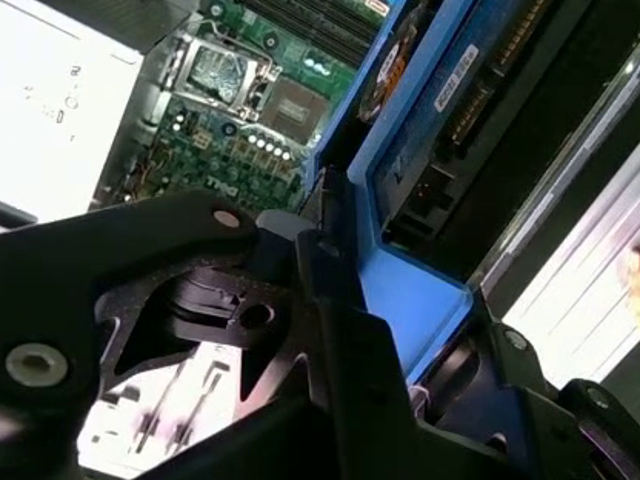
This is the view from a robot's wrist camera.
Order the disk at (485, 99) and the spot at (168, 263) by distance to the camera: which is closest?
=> The spot at (168, 263).
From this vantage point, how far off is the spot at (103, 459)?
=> Roughly 26.5 inches.
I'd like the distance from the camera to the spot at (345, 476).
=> Roughly 2.6 inches.
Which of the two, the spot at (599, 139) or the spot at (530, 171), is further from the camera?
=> The spot at (599, 139).
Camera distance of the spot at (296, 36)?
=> Roughly 17.7 inches.
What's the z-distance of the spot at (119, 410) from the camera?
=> Roughly 24.4 inches.
